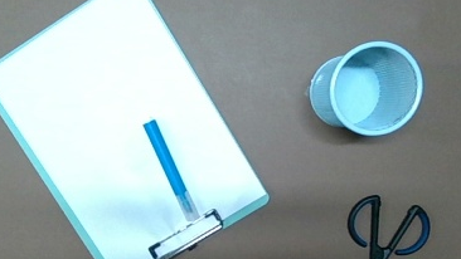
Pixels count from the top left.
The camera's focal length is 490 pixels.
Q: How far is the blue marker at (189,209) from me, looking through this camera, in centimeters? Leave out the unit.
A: 58.4
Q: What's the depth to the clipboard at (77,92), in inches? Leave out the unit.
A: 22.6
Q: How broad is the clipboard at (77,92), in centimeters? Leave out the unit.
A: 22.2
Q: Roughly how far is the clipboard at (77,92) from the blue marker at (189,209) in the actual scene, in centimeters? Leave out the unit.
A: 19.1
